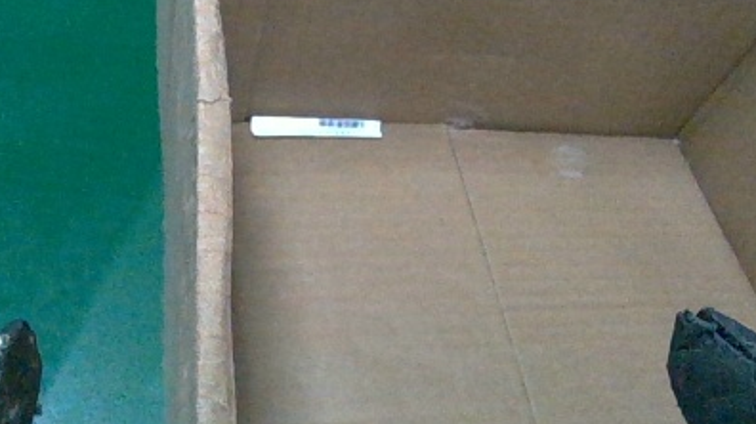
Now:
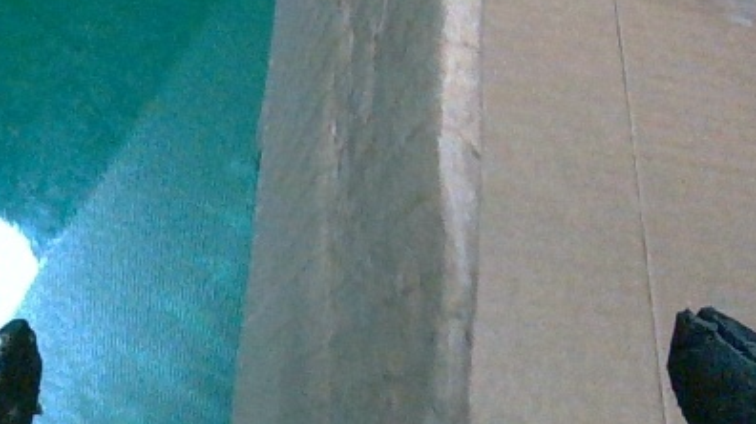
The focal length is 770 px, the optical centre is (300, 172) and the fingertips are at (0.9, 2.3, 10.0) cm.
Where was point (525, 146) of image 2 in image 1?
[405, 320]
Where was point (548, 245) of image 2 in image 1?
[441, 407]
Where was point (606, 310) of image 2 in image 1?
out of view
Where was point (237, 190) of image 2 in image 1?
[156, 409]
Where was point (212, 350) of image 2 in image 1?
out of view
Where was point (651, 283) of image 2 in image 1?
[538, 423]
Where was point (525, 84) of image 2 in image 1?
[397, 266]
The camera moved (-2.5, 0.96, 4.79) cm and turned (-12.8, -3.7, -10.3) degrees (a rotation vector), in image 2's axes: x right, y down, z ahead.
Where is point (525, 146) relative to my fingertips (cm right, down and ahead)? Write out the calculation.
Match in image 1: (405, 320)
Lens distortion: small
With the camera's turn undone = (405, 320) rotated by (12.8, 3.7, 10.3) degrees = (441, 168)
Disparity in x = 441 − 525 = -84 px
Pixels from centre = 441 − 300 = 141 px
Depth = (focal length × move right − pixels from centre × move ahead) / disparity = (770 × (-2.5) − 141 × 4.79) / (-84) = (-1925 − 675.39) / (-84) = -2600.39 / (-84) = 31.0 cm
Right of the camera = (x − centre x) × depth / focal length = (525 − 300) × 31.0 / 770 = 9.1 cm
Down from the camera = (y − centre y) × depth / focal length = (146 − 172) × 31.0 / 770 = -1.0 cm
Offset = (right, down, depth) − fingertips = (9.1, -1.0, 31.0) − (0.9, 2.3, 10.0) = (8.2, -3.3, 21.0) cm
Between the fingers? no
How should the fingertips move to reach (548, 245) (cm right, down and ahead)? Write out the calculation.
Match in image 1: (441, 407)
Lens distortion: small
With the camera's turn undone = (441, 407) rotated by (12.8, 3.7, 10.3) degrees = (457, 255)
Disparity in x = 457 − 548 = -91 px
Pixels from centre = 457 − 300 = 157 px
Depth = (focal length × move right − pixels from centre × move ahead) / disparity = (770 × (-2.5) − 157 × 4.79) / (-91) = (-1925 − 752.03) / (-91) = -2677.03 / (-91) = 29.4 cm
Right of the camera = (x − centre x) × depth / focal length = (548 − 300) × 29.4 / 770 = 9.5 cm
Down from the camera = (y − centre y) × depth / focal length = (245 − 172) × 29.4 / 770 = 2.8 cm
Offset = (right, down, depth) − fingertips = (9.5, 2.8, 29.4) − (0.9, 2.3, 10.0) = (8.6, 0.5, 19.4) cm
Between the fingers? no
